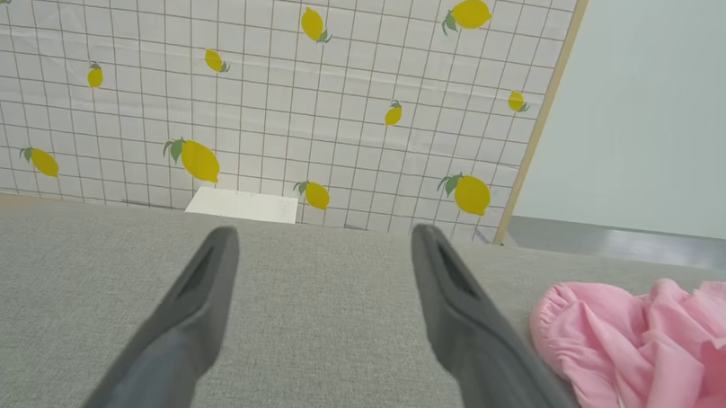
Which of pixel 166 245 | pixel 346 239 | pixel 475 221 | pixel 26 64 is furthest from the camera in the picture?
pixel 475 221

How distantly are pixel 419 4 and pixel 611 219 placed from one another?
0.806 meters

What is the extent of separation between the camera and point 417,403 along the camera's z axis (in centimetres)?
25.8

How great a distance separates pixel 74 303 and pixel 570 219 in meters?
1.191

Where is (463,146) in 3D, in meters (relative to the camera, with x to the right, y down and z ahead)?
(0.196, -0.116, 0.916)

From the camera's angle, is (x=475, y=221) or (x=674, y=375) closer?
(x=674, y=375)

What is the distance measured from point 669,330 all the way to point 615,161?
965mm

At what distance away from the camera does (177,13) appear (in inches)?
29.31

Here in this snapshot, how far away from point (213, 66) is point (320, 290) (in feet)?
2.015

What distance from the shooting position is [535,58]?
33.49 inches

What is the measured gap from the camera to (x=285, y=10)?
76.5 centimetres

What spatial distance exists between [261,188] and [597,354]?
74.2cm

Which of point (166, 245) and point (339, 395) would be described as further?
point (166, 245)

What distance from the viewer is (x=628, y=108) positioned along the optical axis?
1090mm

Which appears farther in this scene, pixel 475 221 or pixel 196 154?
pixel 475 221

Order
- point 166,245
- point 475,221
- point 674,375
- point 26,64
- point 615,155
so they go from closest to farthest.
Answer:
point 674,375 → point 166,245 → point 26,64 → point 475,221 → point 615,155

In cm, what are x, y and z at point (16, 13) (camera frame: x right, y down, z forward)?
(-62.4, -34.7, 70.9)

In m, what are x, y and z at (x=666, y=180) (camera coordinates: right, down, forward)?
(0.754, -0.060, 1.189)

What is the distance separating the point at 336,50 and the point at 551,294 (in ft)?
2.015

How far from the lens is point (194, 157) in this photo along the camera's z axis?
0.873 meters

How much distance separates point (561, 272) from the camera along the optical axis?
435mm

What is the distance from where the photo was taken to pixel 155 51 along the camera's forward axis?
77.0 cm

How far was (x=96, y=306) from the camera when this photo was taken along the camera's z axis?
0.918 feet
